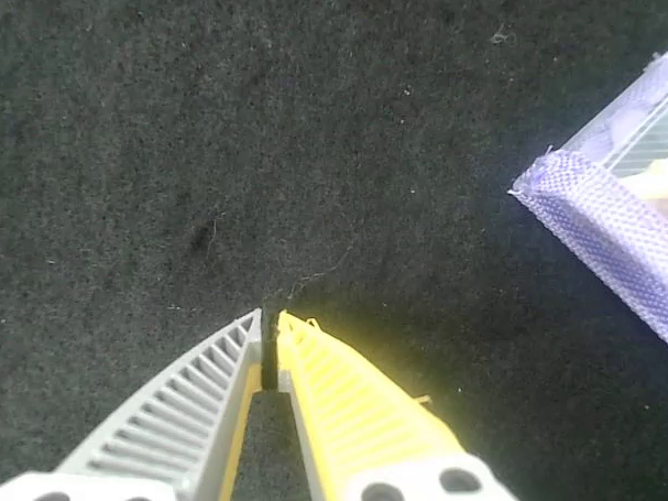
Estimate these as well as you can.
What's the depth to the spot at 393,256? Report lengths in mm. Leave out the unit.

149

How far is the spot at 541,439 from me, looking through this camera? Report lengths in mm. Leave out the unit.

145

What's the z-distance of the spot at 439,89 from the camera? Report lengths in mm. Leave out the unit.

146

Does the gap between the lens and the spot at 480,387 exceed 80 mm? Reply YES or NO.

YES

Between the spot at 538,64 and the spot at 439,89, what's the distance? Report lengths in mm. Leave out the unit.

28

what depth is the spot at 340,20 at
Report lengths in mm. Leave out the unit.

150

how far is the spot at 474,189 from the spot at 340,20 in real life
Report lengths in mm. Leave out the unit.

64

